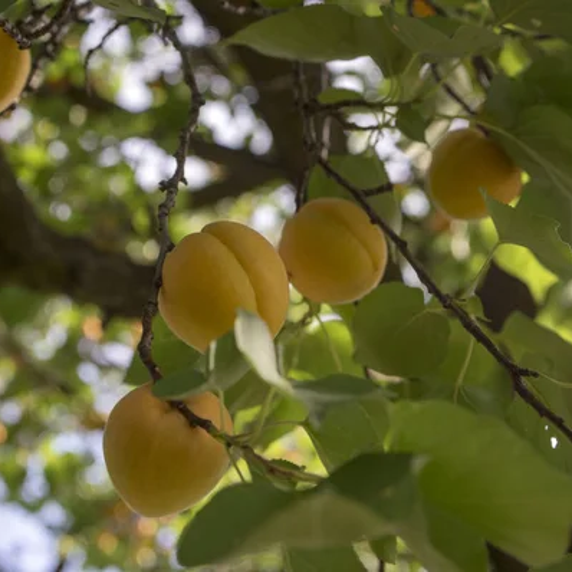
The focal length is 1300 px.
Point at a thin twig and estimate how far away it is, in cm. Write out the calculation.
Pixel: (167, 206)
Opposite edges: (150, 375), (176, 33)
Size in pixels = √((176 − 150)² + (375 − 33)²) = 343 px
True size ≈ 13.5 cm
Distance from the camera = focal length × true size ÷ size in pixels = 1300 × 13.5 ÷ 343 = 51.2 cm
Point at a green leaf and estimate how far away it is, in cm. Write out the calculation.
Pixel: (303, 512)
Opposite edges: (180, 541), (413, 486)
Size in pixels = √((413 − 180)² + (541 − 486)²) = 239 px
True size ≈ 6.8 cm
Distance from the camera = focal length × true size ÷ size in pixels = 1300 × 6.8 ÷ 239 = 37.0 cm
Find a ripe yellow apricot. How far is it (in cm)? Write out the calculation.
Pixel: (163, 451)
Opposite edges: (105, 463), (232, 429)
Size in pixels = √((232 − 105)² + (463 − 429)²) = 131 px
True size ≈ 4.8 cm
Distance from the camera = focal length × true size ÷ size in pixels = 1300 × 4.8 ÷ 131 = 47.6 cm
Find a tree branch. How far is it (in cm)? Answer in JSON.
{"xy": [473, 326], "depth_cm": 55.4}
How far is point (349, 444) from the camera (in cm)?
50.0
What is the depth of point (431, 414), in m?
0.403
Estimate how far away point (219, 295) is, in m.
0.480
